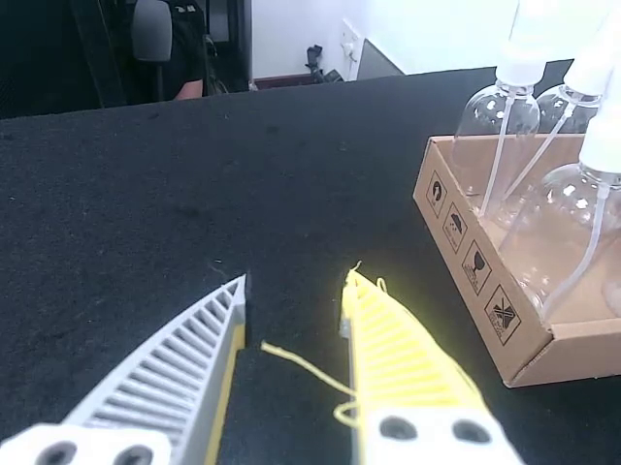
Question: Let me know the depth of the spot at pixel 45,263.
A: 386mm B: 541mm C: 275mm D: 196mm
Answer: C

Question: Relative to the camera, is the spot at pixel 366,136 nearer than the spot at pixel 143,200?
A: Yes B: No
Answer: B

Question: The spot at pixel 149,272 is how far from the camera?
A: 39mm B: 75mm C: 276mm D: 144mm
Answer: C

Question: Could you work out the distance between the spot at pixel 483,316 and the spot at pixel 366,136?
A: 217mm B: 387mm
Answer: A

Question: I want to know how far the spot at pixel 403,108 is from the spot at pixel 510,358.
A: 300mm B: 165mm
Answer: A

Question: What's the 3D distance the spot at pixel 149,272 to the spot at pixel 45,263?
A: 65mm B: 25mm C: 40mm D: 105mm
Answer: A

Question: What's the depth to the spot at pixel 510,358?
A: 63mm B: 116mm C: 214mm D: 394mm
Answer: C

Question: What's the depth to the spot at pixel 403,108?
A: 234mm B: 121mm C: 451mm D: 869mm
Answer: C

